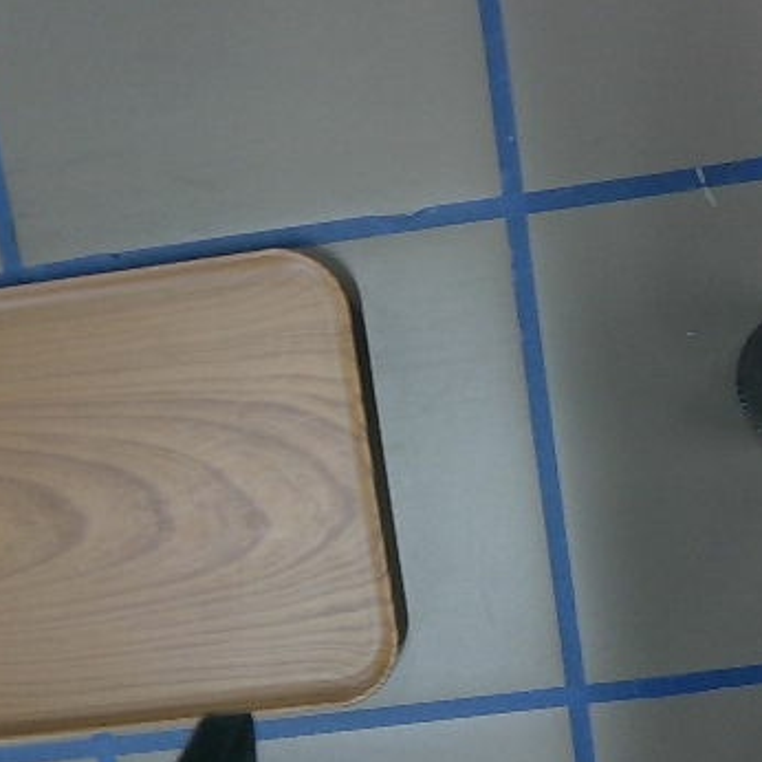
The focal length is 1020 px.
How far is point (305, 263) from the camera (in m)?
0.47
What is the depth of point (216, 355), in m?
0.48
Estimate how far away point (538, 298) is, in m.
0.47
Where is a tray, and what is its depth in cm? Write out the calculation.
Pixel: (75, 503)
Endpoints: (45, 284), (104, 725)
Apparent size = √((104 - 45)² + (725 - 284)²) = 445 px
Actual size ≈ 22.3 cm
Depth = focal length · actual size / apparent size = 1020 · 22.3 / 445 = 51.1 cm
